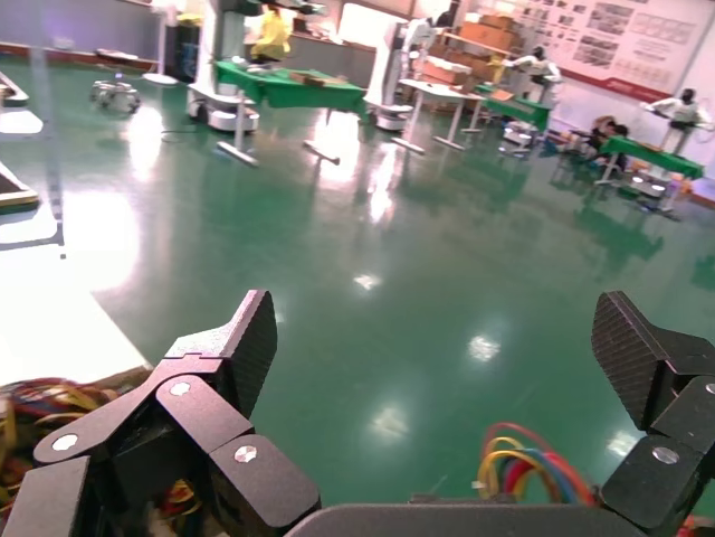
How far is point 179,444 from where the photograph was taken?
0.099 meters

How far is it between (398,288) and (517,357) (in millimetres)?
692

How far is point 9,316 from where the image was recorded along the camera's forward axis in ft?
3.093

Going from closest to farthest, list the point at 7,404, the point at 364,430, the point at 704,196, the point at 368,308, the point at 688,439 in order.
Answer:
the point at 688,439
the point at 7,404
the point at 364,430
the point at 368,308
the point at 704,196

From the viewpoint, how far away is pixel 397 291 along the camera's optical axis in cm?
247.1

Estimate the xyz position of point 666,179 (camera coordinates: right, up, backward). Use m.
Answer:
(3.191, 0.920, -4.752)

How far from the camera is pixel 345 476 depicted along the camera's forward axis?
1.517m

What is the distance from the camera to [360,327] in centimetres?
218.5

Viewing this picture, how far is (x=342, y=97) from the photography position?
14.151 feet

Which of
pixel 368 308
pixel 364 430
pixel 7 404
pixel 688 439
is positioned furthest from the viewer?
pixel 368 308

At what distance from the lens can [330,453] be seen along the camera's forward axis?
1583mm

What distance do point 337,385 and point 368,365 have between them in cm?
17.2

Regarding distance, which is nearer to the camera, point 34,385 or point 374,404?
point 34,385

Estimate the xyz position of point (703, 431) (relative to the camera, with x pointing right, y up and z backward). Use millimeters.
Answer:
(59, -28, -77)

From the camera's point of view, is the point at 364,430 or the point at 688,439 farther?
the point at 364,430

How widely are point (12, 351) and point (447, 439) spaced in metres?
1.306

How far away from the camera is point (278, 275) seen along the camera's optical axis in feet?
7.979

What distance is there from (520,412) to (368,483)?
71.1 cm

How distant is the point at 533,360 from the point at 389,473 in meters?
0.952

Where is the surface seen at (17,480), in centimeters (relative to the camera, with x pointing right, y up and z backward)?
(-26.4, -16.6, -40.1)

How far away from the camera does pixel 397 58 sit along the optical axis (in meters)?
5.401

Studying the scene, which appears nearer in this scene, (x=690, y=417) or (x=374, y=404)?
(x=690, y=417)

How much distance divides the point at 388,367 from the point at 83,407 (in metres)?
1.614
